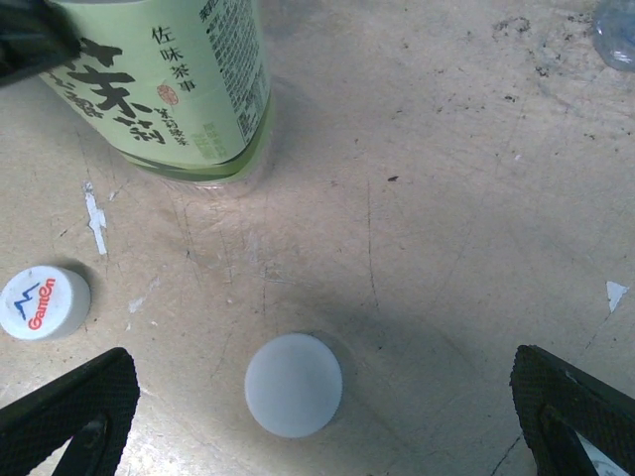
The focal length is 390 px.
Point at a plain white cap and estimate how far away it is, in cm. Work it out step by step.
Position in the image: (294, 385)
Opposite edges: (293, 333), (293, 437)
Apparent size = 437 - 333 = 104 px
Real size ≈ 4.0 cm
Depth = focal length * real size / apparent size = 390 * 4.0 / 104 = 15.0 cm
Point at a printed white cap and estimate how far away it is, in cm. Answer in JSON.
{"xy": [42, 301], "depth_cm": 16.1}
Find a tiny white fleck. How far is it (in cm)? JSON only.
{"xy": [615, 295], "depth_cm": 17.5}
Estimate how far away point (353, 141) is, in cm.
19.5
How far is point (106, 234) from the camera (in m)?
0.182
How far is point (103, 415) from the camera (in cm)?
8.3
